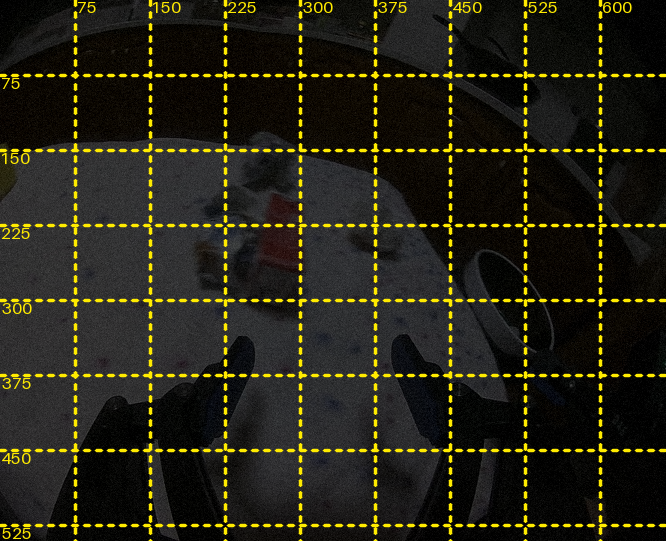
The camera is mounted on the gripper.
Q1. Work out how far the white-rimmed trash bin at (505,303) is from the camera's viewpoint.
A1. 40.4 cm

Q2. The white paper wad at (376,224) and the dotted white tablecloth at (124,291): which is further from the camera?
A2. the white paper wad

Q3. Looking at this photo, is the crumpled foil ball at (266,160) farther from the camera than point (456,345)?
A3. yes

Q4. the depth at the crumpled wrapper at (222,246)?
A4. 17.3 cm

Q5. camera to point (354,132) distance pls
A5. 81.3 cm

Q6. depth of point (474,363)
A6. 22.3 cm

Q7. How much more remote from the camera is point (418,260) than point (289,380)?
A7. 14.3 cm

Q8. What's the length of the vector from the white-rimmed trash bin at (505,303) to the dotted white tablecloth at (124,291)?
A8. 57.0 cm

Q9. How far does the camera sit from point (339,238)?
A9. 28.5 cm

